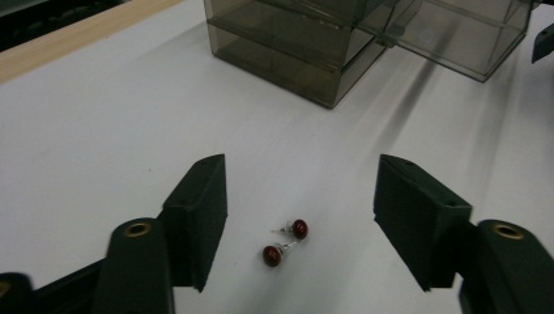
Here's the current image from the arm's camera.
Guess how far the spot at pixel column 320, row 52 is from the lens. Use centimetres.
20.3 centimetres
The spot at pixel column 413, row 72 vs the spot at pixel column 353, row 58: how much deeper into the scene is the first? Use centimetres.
5.7 centimetres
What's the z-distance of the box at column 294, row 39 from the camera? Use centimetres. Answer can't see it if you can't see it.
21.0 centimetres
